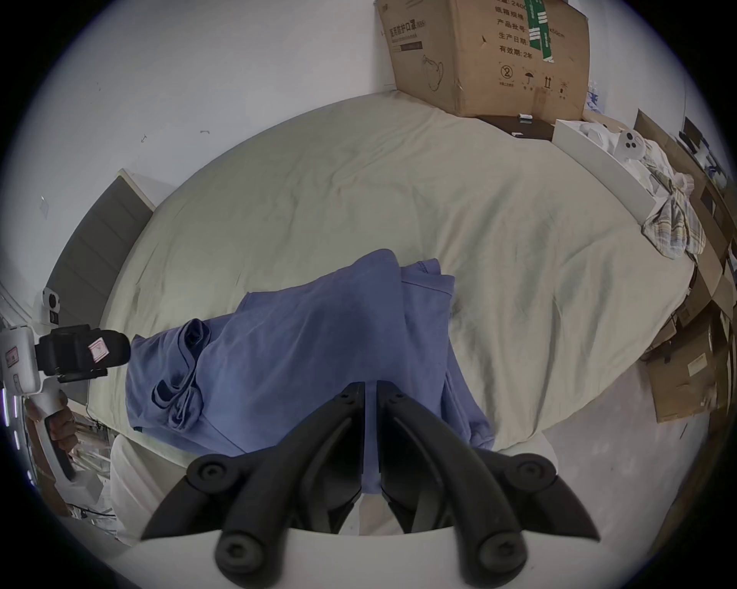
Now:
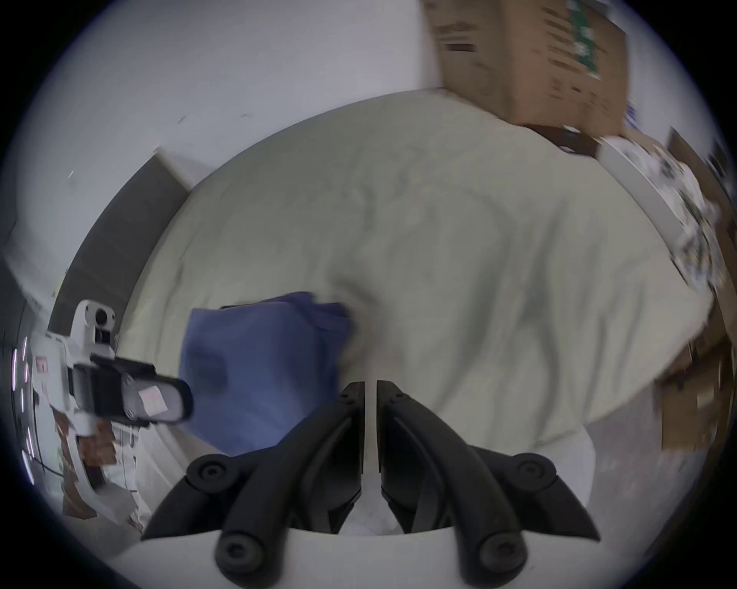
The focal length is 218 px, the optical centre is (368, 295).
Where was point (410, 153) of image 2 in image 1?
[345, 155]
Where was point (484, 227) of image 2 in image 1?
[408, 220]
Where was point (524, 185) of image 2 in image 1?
[461, 172]
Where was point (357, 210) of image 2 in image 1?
[283, 218]
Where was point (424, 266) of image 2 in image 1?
[338, 268]
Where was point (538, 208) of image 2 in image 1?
[475, 193]
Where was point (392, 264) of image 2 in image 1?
[307, 269]
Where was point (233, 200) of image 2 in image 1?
[186, 218]
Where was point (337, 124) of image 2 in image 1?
[286, 134]
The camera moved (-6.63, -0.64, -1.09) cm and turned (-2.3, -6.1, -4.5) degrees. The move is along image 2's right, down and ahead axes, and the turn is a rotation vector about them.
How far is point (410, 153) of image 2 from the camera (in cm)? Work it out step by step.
In image 1: (345, 155)
Lens distortion: too large to triangulate
Depth by eye ≈ 35.9 cm
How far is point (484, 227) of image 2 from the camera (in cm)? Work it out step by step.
In image 1: (408, 220)
Lens distortion: too large to triangulate
Depth by eye ≈ 23.8 cm
